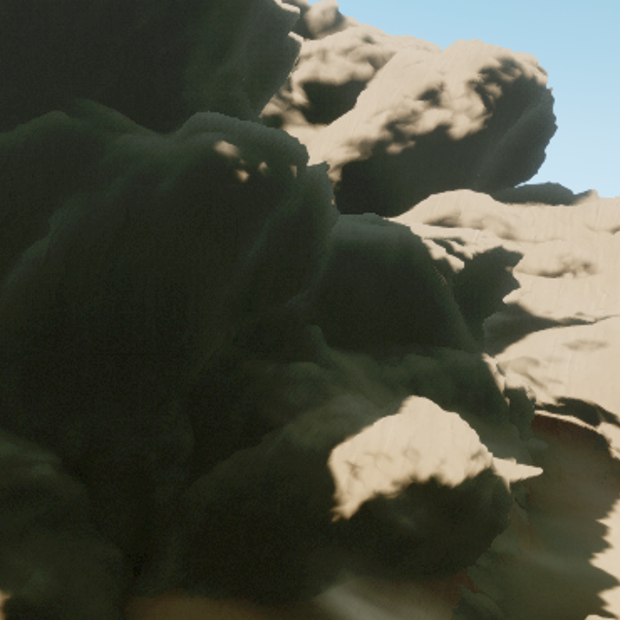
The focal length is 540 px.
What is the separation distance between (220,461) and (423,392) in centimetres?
1532

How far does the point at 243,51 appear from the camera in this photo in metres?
57.4

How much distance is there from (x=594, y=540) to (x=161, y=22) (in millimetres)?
52743

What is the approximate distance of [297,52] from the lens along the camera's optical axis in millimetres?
71090

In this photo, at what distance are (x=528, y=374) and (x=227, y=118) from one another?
153ft

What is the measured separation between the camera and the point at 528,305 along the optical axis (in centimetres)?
7287

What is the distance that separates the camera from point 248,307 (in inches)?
1452

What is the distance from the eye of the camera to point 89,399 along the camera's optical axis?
31096 mm

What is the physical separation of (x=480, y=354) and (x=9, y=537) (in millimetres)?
37202

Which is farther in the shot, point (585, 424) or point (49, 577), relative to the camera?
point (585, 424)

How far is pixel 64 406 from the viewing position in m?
30.7

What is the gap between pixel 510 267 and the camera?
57.1 metres

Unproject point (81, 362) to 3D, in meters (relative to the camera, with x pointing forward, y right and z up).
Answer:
(31.15, -13.88, -3.25)

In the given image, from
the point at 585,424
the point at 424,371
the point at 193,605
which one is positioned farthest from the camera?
the point at 585,424

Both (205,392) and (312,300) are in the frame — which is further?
(312,300)

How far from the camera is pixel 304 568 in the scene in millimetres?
24833

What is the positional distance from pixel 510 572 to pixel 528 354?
3497cm

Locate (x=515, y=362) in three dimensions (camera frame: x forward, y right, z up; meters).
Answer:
(66.95, 24.52, -6.80)

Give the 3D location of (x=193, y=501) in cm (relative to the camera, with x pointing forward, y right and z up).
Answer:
(2838, -654, -1075)

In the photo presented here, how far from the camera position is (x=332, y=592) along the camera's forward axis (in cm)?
2743

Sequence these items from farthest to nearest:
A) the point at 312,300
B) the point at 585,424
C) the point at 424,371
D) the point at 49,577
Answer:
the point at 585,424
the point at 312,300
the point at 424,371
the point at 49,577

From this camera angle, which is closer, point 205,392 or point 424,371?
point 205,392

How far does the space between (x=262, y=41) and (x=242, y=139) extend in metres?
32.5
